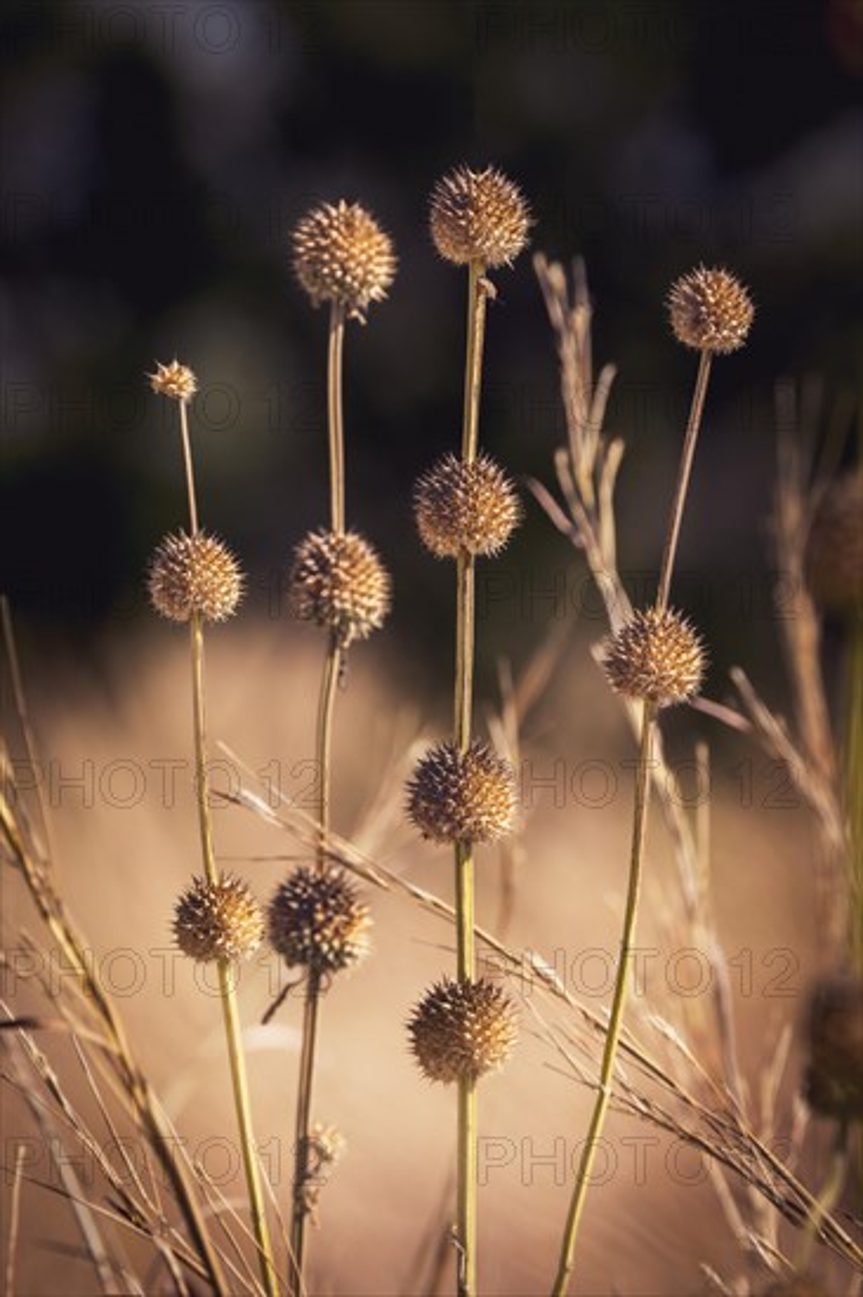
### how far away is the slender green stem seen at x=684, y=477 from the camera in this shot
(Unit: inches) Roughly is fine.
38 in

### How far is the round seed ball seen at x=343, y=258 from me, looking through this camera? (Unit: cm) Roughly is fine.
104 cm

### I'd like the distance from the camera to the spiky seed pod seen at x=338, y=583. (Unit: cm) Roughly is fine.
104 cm

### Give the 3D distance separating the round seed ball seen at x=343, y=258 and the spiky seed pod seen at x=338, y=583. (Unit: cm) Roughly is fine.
15 cm

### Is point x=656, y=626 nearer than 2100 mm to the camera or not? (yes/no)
yes

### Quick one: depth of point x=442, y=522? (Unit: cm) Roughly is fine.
102 cm

